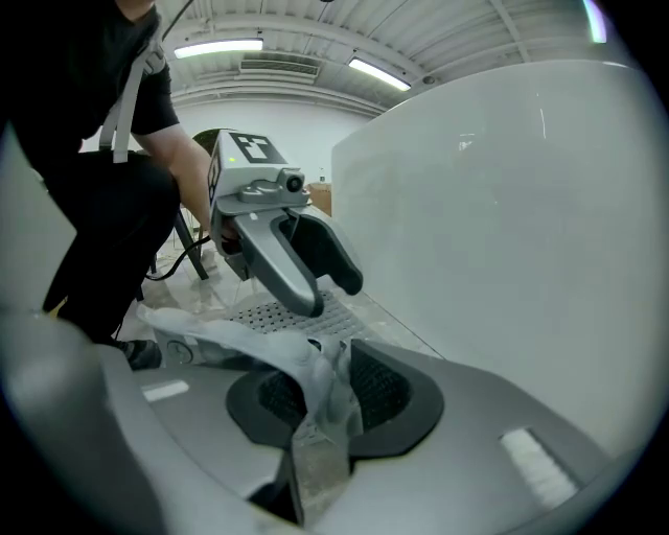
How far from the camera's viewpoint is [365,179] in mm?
462

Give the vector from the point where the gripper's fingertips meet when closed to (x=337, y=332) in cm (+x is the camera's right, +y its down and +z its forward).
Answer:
(0.5, 12.8, 29.0)

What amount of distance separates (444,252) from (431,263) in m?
0.043

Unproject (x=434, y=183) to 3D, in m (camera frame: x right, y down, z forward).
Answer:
(0.194, -0.163, 0.266)

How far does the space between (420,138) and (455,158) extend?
9.6 centimetres

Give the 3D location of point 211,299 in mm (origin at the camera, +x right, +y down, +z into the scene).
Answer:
(-488, 135, 506)

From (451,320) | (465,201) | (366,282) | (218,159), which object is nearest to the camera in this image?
(218,159)

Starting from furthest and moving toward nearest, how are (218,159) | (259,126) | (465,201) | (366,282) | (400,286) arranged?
(259,126) → (366,282) → (400,286) → (465,201) → (218,159)

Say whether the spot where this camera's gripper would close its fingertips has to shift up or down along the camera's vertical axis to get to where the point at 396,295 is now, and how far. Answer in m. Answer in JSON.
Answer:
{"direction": "down", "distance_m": 0.034}

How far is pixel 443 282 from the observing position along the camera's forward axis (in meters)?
0.290

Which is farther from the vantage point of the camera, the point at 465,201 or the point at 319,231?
the point at 465,201

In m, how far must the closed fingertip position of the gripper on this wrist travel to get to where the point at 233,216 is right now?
0.124

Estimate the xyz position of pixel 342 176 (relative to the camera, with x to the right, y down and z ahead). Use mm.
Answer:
(18, -357, 583)

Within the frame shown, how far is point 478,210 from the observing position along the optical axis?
8.02 inches

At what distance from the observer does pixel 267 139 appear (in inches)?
6.01

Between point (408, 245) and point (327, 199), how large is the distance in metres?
2.324

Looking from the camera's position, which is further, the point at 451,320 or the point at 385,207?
the point at 385,207

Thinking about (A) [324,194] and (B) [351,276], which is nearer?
(B) [351,276]

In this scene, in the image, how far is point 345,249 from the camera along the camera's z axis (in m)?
0.157

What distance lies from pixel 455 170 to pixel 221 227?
1.189 feet

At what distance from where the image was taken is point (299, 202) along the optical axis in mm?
167

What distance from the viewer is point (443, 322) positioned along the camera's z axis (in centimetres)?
29.6

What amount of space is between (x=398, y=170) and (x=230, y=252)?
39.2cm

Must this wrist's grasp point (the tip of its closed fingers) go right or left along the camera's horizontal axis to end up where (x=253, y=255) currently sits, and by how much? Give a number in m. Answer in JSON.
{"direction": "left", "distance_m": 0.056}

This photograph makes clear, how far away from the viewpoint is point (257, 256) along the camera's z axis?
0.348ft

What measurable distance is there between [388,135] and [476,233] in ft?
1.060

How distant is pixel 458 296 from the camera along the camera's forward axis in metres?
0.262
